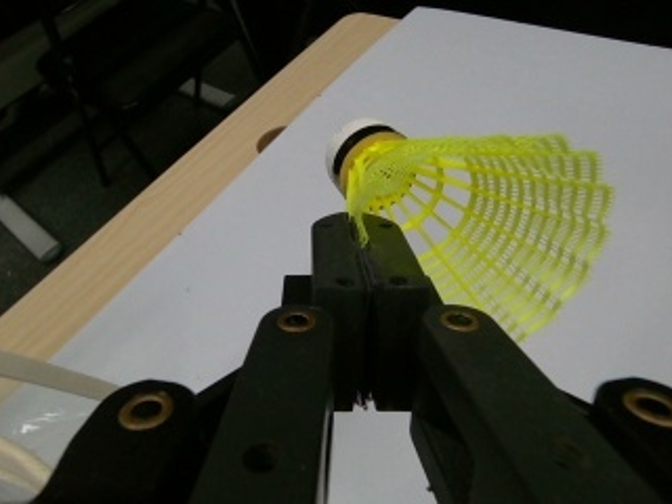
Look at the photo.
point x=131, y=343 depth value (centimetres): 32
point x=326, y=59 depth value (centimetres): 54
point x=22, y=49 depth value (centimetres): 129
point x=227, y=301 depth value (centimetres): 33
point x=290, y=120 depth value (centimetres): 48
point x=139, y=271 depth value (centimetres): 39
